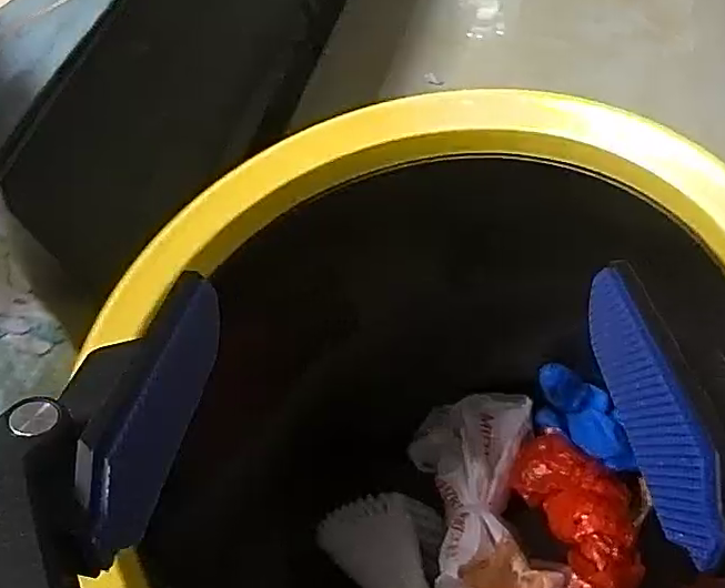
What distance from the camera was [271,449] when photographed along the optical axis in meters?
0.347

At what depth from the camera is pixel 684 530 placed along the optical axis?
0.075 m

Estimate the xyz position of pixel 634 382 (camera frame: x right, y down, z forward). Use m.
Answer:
(0.041, 0.015, 0.099)

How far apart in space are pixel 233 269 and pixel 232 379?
0.179ft

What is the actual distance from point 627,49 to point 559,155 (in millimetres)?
812

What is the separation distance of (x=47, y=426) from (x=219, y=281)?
0.710 ft

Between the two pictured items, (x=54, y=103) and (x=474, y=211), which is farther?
(x=54, y=103)

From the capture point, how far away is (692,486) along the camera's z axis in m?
0.074

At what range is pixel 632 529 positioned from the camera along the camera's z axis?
349 mm

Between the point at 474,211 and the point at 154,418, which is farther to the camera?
the point at 474,211

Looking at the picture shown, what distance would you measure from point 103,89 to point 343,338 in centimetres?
45.5

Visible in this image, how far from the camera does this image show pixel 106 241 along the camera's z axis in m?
0.713

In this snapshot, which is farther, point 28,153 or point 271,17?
point 271,17

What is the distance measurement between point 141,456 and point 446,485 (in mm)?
343

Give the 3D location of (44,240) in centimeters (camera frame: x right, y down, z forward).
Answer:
(-31.0, -3.9, 62.1)

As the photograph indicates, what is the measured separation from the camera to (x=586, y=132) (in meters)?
0.244

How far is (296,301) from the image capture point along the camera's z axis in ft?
1.066

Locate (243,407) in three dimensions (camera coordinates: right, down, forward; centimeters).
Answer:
(-5.6, 5.6, 32.2)

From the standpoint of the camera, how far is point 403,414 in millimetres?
433

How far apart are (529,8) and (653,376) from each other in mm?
1100

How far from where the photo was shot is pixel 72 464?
3.02 inches

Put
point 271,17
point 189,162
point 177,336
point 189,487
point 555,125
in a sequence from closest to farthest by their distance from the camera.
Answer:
point 177,336
point 555,125
point 189,487
point 189,162
point 271,17

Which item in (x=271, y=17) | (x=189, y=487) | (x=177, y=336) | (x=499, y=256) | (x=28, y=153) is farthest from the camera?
(x=271, y=17)
